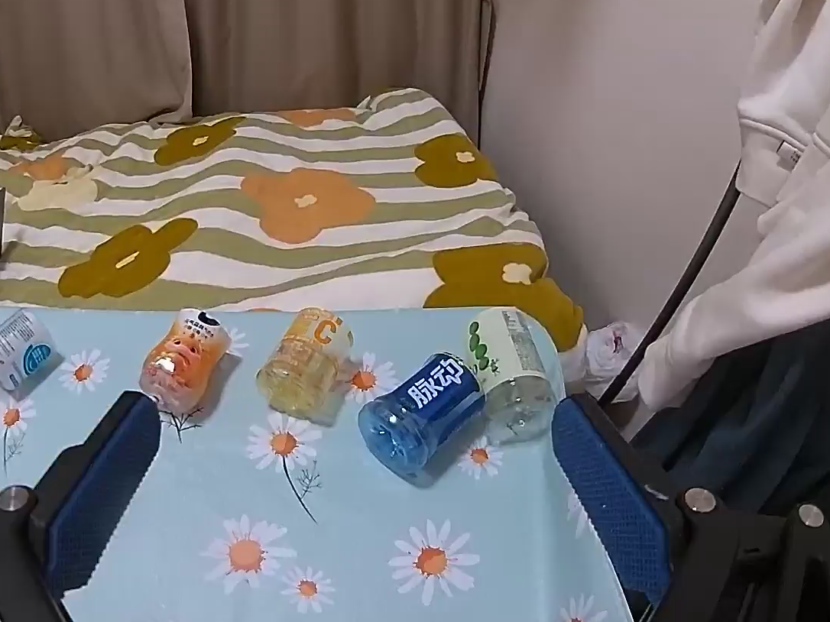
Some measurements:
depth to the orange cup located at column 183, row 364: 14.4 inches.
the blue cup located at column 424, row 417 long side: 4.0 inches.
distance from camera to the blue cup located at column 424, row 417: 12.7 inches.
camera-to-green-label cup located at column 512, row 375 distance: 13.7 inches.
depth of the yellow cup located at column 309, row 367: 14.4 inches.
